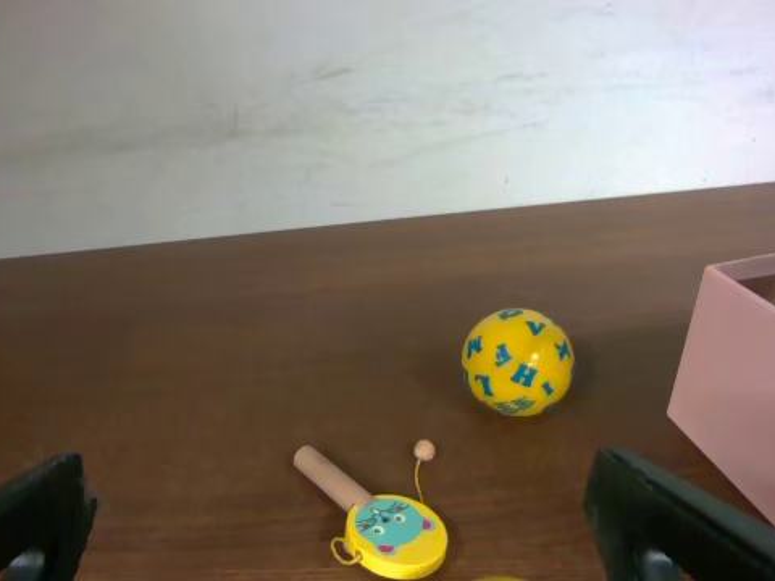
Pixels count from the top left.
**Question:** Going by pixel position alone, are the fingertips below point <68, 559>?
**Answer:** no

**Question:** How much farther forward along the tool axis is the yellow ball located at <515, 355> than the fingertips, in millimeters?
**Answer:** 195

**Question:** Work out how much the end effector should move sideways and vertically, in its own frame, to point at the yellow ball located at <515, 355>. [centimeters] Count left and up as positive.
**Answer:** [-10.2, -10.1]

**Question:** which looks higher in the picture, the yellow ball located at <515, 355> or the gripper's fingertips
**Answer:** the yellow ball located at <515, 355>

